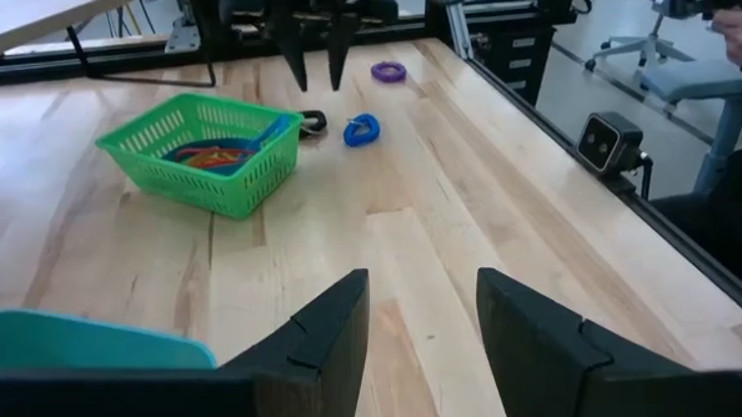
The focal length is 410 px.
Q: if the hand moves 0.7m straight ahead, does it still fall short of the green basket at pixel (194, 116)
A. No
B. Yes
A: A. No
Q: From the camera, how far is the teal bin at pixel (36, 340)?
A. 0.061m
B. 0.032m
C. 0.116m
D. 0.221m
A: D. 0.221m
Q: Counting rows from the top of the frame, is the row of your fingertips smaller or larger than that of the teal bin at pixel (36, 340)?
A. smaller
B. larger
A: A. smaller
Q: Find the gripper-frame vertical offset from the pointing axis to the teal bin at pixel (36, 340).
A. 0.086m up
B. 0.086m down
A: B. 0.086m down
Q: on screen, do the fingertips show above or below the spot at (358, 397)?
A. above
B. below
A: A. above
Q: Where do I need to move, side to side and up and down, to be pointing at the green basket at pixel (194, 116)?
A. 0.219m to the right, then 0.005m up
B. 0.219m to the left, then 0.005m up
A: B. 0.219m to the left, then 0.005m up
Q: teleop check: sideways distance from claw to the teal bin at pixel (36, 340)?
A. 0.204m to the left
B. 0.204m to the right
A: A. 0.204m to the left
